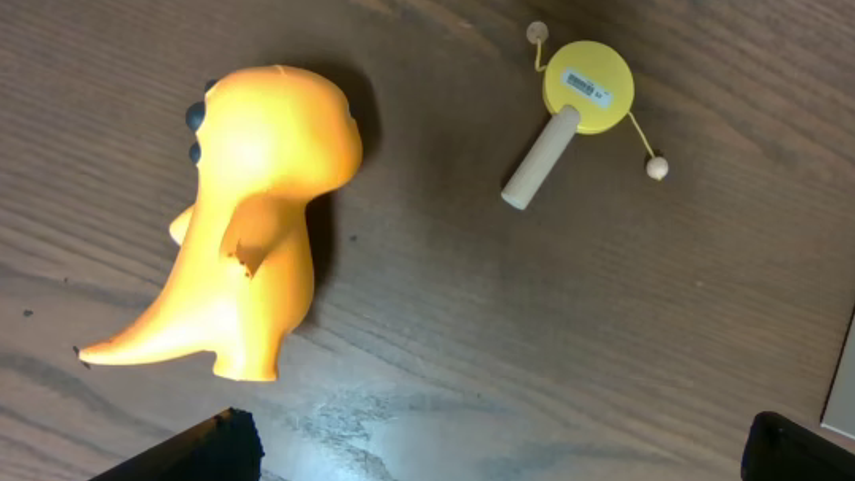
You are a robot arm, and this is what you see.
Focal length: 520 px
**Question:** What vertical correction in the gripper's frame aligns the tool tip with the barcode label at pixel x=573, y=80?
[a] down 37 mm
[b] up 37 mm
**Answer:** b

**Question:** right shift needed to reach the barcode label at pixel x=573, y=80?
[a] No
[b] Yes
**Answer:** b

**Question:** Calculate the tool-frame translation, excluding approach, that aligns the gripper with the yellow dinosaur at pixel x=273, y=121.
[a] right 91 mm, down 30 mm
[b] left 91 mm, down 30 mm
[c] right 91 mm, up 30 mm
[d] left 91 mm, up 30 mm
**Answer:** d

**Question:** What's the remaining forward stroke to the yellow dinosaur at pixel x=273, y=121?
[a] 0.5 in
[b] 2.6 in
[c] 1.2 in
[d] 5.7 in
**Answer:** d

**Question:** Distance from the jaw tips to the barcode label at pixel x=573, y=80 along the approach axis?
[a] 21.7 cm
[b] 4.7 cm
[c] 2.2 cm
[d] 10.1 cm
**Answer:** a

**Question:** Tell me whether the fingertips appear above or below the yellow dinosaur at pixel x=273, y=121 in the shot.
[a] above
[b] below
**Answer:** b

